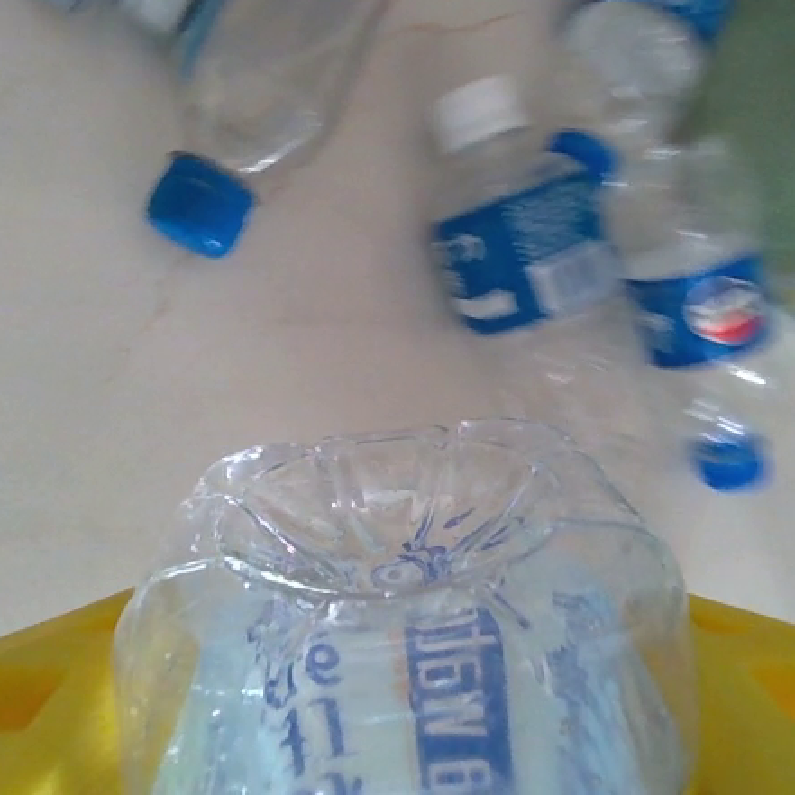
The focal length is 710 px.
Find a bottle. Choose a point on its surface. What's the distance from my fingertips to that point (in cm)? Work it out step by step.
Where the fingertips would meet: at (414, 625), depth ≈ 9.4 cm
Bottle: at (684, 213), depth ≈ 28.7 cm
Forward = object depth − fingertip depth = 28.7 − 9.4 = 19.3 cm
Right of the fingertips ≈ 11.3 cm
Down from the fingertips ≈ -9.5 cm
Total distance = √(forward² + right² + down²) = √(19.3² + 11.3² + (-9.5)²) = 24.3 cm
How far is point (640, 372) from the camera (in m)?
0.320
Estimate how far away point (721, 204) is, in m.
0.287
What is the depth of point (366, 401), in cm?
28.0
